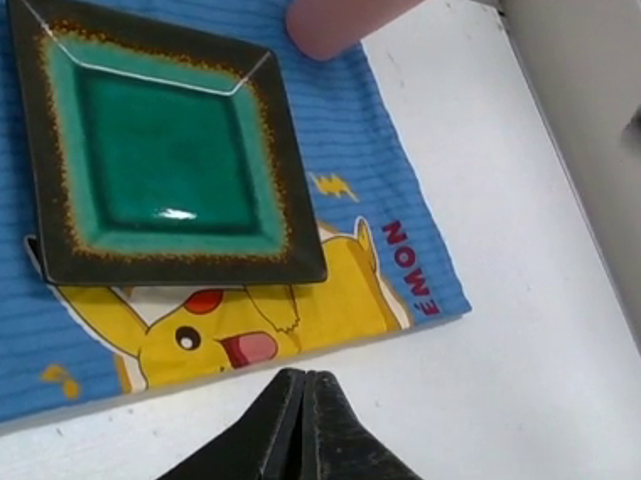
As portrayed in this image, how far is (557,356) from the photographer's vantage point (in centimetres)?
68.0

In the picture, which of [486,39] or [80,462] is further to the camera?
[486,39]

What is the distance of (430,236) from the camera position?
0.611 meters

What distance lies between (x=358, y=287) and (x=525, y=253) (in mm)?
270

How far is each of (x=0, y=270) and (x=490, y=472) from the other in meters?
0.413

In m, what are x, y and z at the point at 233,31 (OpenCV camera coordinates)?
(-0.071, -0.170, 0.562)

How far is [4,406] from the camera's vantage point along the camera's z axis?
0.334m

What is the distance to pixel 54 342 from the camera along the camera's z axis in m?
0.371

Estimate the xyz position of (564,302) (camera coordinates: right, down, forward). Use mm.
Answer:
(273, 70, 731)

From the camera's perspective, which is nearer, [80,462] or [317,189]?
[80,462]

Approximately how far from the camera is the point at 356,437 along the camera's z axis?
0.321ft

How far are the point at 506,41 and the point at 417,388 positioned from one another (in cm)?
55.5

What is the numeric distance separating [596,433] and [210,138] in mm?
491

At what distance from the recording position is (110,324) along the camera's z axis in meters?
0.397

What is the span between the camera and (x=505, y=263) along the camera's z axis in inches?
27.08

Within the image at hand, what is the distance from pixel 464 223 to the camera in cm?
67.3

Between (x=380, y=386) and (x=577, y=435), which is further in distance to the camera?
(x=577, y=435)

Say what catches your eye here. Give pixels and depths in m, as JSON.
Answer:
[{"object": "plate", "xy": [167, 140], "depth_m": 0.479}]
